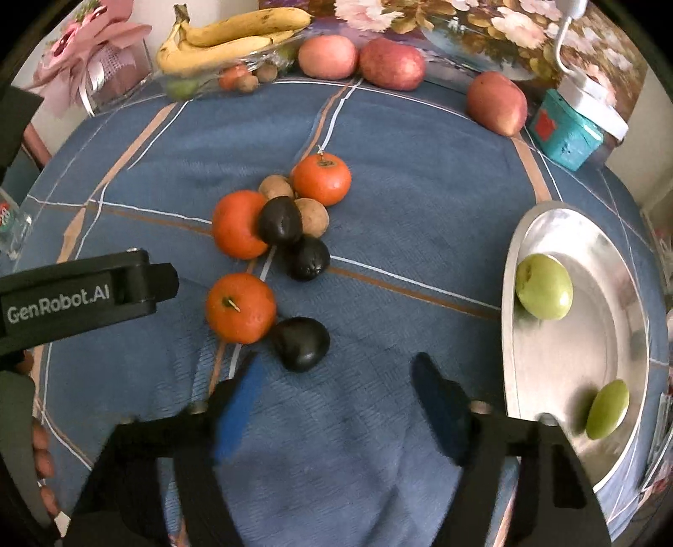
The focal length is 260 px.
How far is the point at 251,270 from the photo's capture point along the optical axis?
147 mm

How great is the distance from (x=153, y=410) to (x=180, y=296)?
2.93 inches

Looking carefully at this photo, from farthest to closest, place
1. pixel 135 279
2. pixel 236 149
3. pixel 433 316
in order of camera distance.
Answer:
pixel 236 149, pixel 433 316, pixel 135 279

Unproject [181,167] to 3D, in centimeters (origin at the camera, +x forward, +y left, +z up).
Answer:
(17.7, 13.4, 10.6)

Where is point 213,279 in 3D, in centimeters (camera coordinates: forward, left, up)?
(14.4, 7.4, 0.6)

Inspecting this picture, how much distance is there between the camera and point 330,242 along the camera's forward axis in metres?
0.15

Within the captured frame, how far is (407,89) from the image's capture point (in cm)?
22.7

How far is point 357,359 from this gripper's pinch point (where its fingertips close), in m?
0.01

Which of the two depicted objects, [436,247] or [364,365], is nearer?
[364,365]

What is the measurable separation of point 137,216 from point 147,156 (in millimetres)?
88

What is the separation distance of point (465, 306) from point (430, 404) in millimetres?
78

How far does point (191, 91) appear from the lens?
0.22 metres

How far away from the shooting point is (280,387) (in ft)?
0.41

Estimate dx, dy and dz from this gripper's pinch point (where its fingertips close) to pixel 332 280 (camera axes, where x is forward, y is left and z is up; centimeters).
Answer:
(1.8, 0.2, 4.1)

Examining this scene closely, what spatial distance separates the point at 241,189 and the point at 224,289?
3.52 inches

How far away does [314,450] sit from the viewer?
11.3 cm

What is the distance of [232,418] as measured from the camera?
7.2cm

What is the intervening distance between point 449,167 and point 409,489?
0.737 feet

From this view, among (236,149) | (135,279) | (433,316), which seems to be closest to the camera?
(135,279)

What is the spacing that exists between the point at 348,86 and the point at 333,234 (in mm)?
204

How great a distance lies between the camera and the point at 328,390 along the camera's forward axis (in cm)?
12.5

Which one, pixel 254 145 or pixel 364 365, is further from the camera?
pixel 254 145

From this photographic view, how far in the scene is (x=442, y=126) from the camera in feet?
0.65

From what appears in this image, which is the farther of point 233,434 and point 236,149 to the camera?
point 236,149

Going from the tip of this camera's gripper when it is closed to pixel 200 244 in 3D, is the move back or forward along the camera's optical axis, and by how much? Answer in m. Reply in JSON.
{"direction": "forward", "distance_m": 0.023}

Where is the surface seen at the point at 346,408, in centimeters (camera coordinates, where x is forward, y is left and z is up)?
(12.2, -0.6, -6.1)

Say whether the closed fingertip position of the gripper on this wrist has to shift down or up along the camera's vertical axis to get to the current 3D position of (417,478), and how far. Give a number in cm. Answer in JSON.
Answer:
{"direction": "down", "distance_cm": 6.6}
